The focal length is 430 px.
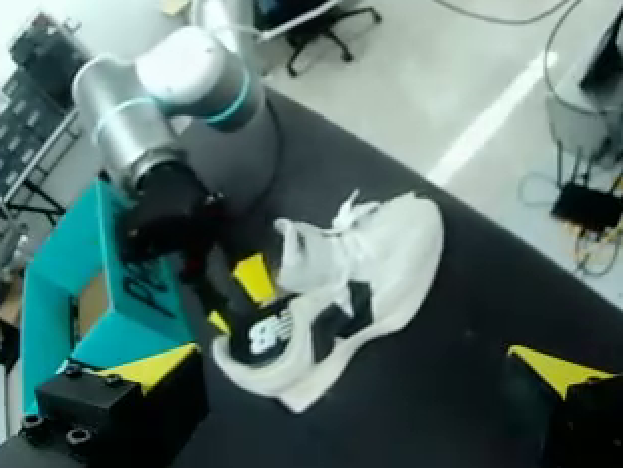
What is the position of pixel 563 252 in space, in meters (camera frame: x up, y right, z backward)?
(-0.062, 0.671, -0.997)

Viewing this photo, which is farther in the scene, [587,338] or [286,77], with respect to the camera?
[286,77]

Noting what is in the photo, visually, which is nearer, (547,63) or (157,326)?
(157,326)

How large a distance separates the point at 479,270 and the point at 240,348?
26.9cm

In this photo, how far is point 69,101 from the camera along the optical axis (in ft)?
7.89

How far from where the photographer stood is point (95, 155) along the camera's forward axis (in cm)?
310.7

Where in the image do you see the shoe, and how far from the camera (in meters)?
[338,290], 0.438 meters

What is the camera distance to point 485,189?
1342mm

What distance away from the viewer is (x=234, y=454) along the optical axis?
0.48 metres

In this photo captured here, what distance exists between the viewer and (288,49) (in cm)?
279.9

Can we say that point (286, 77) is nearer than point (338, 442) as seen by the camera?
No

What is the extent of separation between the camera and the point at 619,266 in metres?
0.87

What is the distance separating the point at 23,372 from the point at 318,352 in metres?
0.53

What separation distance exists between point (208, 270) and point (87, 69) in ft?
1.00

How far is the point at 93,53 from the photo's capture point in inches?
102.88

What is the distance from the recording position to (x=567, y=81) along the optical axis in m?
0.97

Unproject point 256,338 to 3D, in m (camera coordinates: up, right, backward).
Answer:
(-0.109, -0.059, -0.434)

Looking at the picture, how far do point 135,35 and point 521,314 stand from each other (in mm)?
3164
